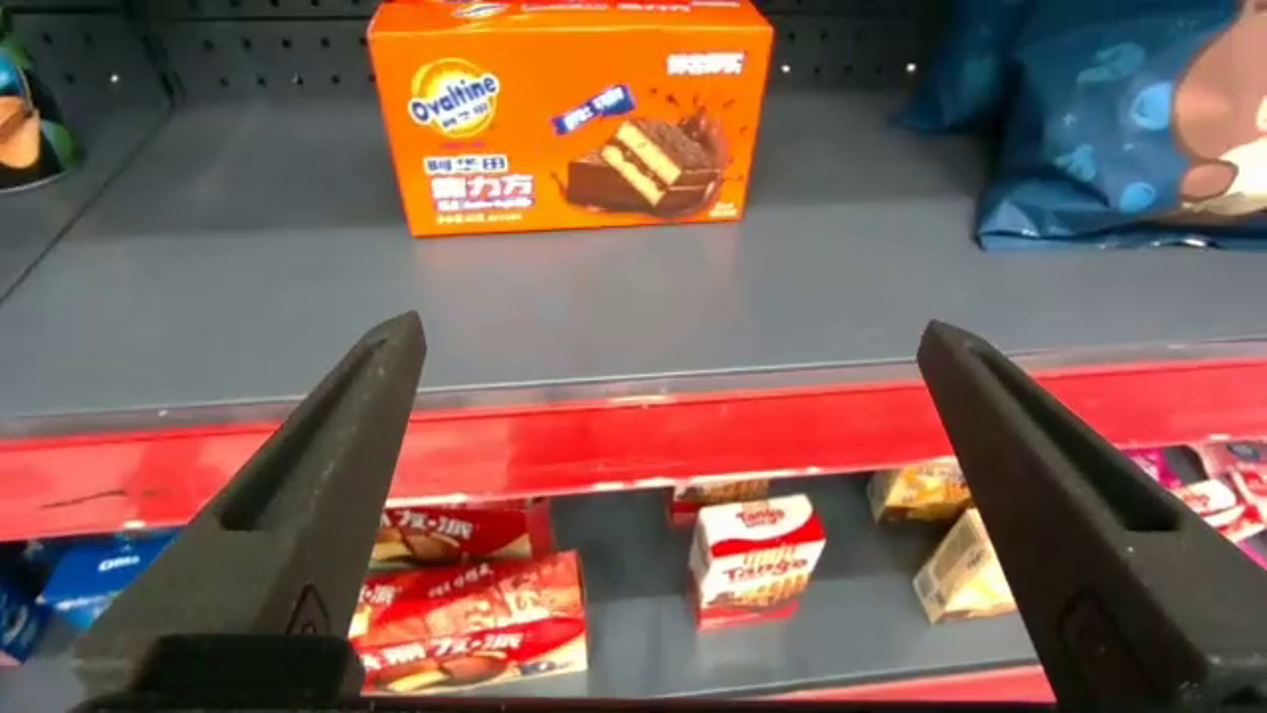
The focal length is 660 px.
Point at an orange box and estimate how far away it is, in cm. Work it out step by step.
Position in the image: (575, 107)
Endpoints: (385, 117), (759, 117)
Apparent span = 759 − 385 = 374 px
Actual span ≈ 18.0 cm
Distance = focal length × actual span / apparent span = 660 × 18.0 / 374 = 31.8 cm
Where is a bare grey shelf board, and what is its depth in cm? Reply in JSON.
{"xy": [240, 256], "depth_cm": 32.7}
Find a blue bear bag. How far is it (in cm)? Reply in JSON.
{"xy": [1133, 161], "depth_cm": 32.5}
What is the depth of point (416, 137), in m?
0.306
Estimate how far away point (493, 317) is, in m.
0.299
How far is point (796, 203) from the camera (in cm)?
38.4
